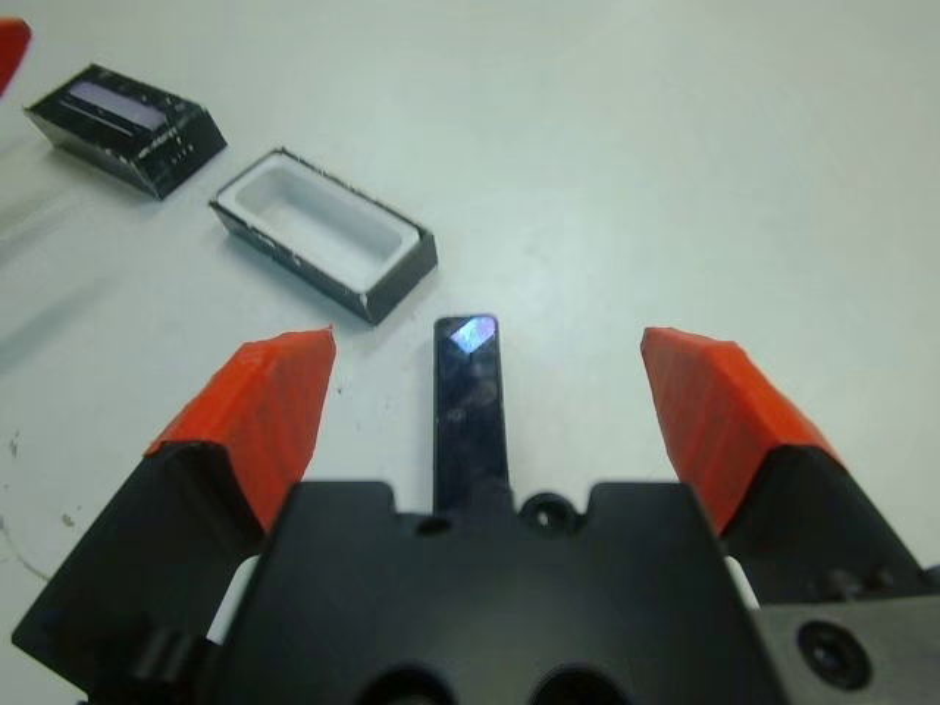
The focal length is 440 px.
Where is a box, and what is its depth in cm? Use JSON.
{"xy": [149, 135], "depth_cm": 22.2}
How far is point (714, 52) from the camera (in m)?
0.26
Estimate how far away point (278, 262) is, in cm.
21.3
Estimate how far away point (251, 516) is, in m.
0.08
